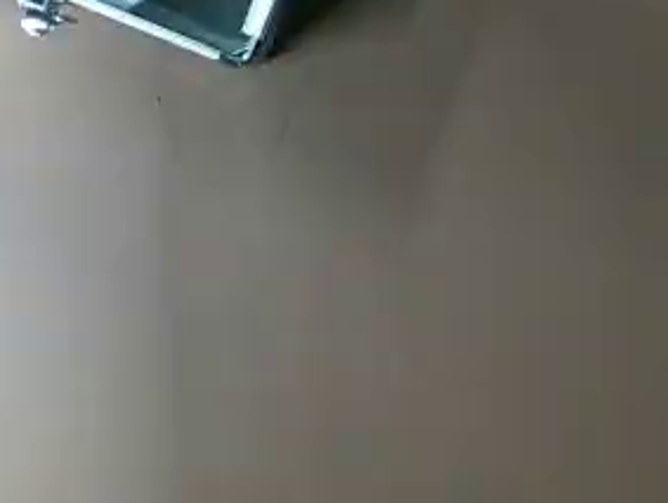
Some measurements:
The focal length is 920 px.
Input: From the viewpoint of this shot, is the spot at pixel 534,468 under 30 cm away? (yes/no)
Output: no
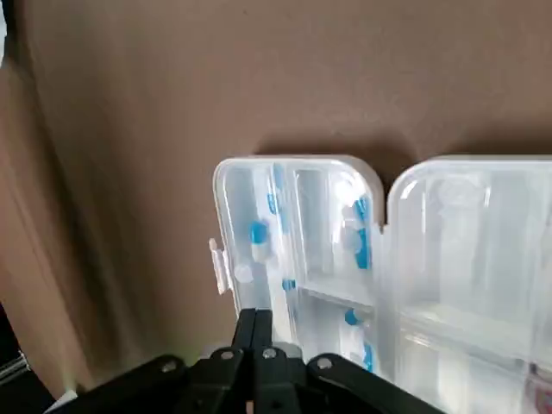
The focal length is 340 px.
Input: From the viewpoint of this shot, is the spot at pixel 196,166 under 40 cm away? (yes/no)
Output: yes
